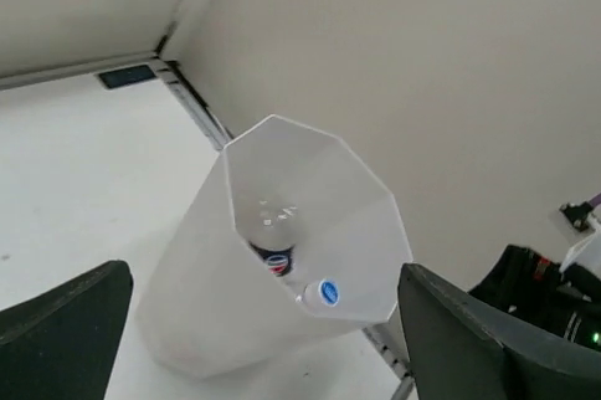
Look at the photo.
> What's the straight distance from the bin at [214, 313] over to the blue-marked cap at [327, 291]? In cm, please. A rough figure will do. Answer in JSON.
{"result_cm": 12}
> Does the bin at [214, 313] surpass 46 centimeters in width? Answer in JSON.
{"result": false}
